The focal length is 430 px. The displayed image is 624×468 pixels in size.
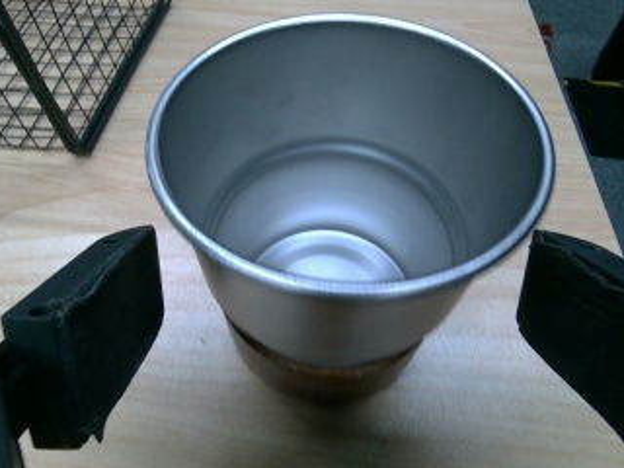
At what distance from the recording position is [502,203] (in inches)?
3.47

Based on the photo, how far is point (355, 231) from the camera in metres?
0.14

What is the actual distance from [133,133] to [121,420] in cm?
13.1

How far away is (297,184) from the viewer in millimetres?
133

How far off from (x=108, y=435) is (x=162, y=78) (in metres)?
0.18

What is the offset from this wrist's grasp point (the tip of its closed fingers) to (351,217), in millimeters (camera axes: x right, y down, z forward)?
(7, -12, 28)

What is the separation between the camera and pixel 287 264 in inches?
5.52

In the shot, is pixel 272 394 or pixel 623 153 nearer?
pixel 272 394

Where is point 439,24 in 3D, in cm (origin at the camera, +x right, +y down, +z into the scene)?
(7.9, -12.9, 26.1)

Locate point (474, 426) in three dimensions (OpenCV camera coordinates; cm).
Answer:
(5.0, 5.9, 13.1)

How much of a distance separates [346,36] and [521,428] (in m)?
0.12

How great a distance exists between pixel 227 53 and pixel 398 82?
0.04 metres

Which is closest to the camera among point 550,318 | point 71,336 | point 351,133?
point 71,336

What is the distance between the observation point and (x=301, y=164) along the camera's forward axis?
130 millimetres

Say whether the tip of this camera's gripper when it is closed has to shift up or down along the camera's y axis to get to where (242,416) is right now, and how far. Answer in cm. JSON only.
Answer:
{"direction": "down", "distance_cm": 5.0}

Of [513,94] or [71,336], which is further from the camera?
[513,94]

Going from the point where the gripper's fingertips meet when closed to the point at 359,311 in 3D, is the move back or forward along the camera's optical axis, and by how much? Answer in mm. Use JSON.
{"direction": "back", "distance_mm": 46}

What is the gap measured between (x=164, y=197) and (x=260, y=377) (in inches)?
3.29

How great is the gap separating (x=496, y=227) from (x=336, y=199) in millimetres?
61

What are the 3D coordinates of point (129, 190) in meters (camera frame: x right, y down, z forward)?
(-0.079, -0.019, 0.182)

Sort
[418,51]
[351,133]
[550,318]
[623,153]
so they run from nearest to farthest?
[550,318]
[418,51]
[351,133]
[623,153]

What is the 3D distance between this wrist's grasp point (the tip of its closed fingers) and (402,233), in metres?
0.03

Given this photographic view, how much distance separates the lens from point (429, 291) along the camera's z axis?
0.06 metres

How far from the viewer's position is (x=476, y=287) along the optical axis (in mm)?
158

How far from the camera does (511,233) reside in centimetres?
6.9

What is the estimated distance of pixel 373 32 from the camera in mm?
104

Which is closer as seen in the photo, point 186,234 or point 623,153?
point 186,234
